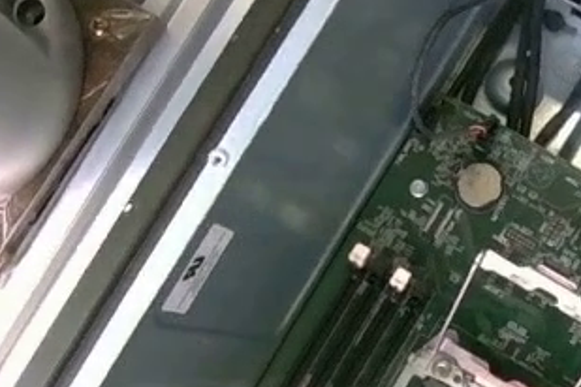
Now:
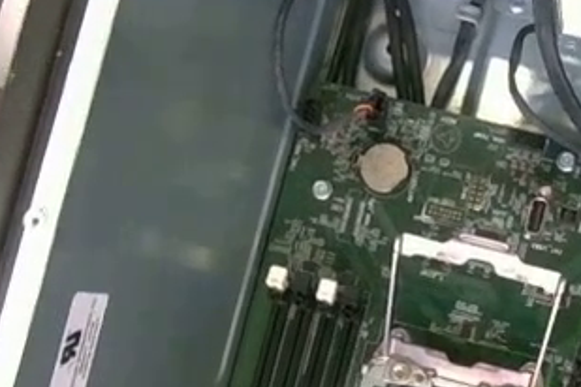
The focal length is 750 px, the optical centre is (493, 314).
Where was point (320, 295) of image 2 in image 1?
[393, 281]
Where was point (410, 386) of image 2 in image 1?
[447, 383]
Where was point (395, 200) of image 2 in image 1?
[481, 216]
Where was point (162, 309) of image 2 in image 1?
[264, 255]
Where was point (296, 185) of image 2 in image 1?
[396, 177]
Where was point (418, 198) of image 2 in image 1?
[501, 219]
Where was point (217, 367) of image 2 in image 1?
[282, 318]
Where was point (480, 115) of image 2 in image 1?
[575, 162]
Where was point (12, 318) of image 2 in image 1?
[175, 233]
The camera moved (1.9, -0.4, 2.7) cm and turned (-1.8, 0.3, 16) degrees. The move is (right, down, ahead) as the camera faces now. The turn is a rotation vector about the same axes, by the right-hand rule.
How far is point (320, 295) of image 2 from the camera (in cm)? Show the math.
In image 1: (393, 281)
Lens distortion: small
With the camera's turn undone = (393, 281) rotated by (1.8, -0.3, -16) degrees = (380, 287)
Parallax in x = 380 - 320 = 60 px
Pixels from centre = 380 - 493 = -113 px
Depth = (focal length * move right - pixels from centre * move ahead) / parallax = (750 * 1.9 - (-113) * 2.7) / 60 = (1425 - (-305.1)) / 60 = 1730.1 / 60 = 28.8 cm
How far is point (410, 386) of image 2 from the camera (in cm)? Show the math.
In image 1: (447, 383)
Lens distortion: small
With the camera's turn undone = (447, 383) rotated by (1.8, -0.3, -16) degrees = (461, 370)
Parallax in x = 461 - 410 = 51 px
Pixels from centre = 461 - 493 = -32 px
Depth = (focal length * move right - pixels from centre * move ahead) / parallax = (750 * 1.9 - (-32) * 2.7) / 51 = (1425 - (-86.4)) / 51 = 1511.4 / 51 = 29.6 cm
